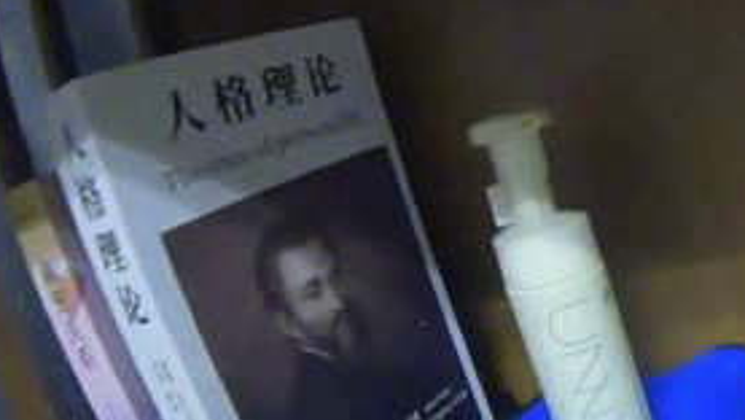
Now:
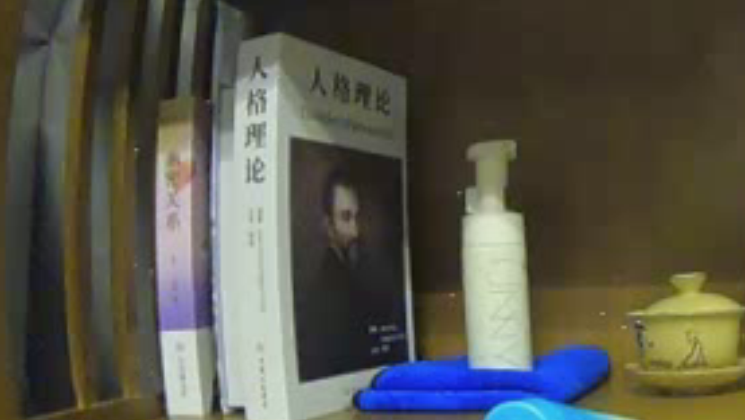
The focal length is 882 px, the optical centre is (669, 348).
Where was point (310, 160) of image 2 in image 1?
[217, 244]
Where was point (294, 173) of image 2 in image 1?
[192, 284]
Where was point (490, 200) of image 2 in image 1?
[529, 204]
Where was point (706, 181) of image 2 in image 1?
out of view
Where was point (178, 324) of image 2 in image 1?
out of view
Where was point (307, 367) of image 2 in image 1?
out of view
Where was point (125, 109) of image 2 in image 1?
out of view
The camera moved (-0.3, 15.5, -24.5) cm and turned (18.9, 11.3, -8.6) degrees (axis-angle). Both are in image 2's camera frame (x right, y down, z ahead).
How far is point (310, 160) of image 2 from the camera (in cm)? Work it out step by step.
In image 1: (217, 244)
Lens distortion: too large to triangulate
Depth by eye ≈ 52.3 cm
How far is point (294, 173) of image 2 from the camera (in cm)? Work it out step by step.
In image 1: (192, 284)
Lens distortion: too large to triangulate
Depth by eye ≈ 50.5 cm
